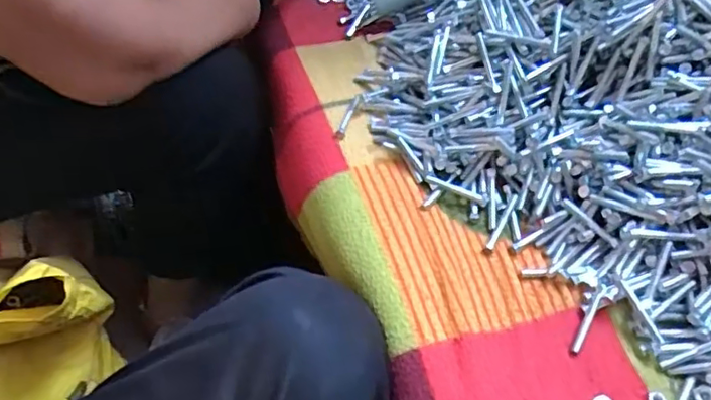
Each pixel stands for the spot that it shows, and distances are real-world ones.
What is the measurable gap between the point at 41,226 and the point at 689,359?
69.1 centimetres

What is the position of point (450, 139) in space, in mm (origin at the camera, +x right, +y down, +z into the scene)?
(87, -55, 528)

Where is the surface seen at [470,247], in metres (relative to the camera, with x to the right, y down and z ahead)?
(0.098, 0.040, 0.497)

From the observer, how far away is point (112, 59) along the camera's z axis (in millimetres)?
518

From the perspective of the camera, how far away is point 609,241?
18.71 inches

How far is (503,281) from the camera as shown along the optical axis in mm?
474

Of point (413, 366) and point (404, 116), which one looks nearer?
point (413, 366)

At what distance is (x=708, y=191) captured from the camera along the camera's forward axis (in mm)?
445

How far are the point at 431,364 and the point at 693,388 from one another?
0.612ft

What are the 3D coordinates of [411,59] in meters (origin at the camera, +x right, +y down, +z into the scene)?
(0.058, -0.144, 0.597)

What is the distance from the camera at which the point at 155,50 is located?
51.9 cm

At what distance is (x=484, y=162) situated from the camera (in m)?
0.522

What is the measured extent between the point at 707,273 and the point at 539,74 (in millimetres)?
211

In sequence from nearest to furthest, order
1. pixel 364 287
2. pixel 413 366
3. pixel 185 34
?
pixel 413 366 → pixel 364 287 → pixel 185 34

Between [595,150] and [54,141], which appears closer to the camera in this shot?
[595,150]

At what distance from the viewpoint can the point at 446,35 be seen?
1.829 feet

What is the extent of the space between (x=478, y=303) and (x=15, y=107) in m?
0.490

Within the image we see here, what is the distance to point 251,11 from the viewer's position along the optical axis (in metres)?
0.562

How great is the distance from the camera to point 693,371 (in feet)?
1.376

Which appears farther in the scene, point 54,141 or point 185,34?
point 54,141

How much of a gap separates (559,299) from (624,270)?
5.6 centimetres

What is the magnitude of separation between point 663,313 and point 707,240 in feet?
0.212

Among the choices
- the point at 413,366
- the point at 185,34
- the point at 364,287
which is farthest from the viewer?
the point at 185,34
